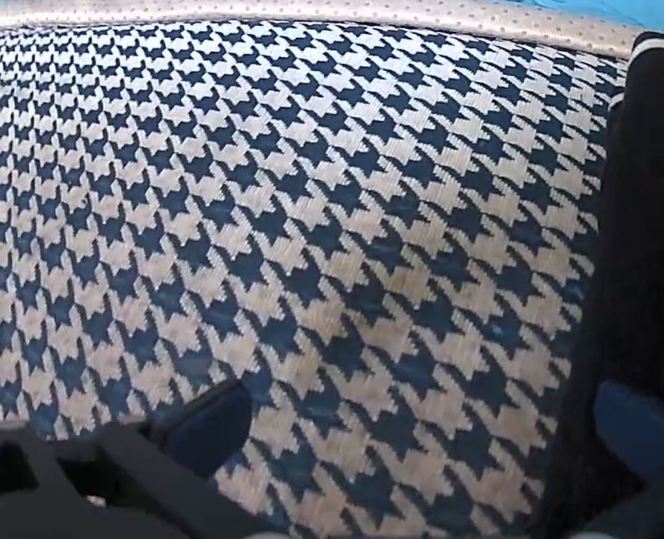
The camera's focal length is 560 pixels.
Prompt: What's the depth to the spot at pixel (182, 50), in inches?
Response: 13.1 in

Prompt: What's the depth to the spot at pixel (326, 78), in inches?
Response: 11.3 in

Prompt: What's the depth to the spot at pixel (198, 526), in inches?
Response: 2.6 in

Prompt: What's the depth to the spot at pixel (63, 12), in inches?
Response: 15.6 in

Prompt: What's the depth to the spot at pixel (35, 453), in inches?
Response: 3.2 in

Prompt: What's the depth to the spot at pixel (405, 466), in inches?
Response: 6.4 in

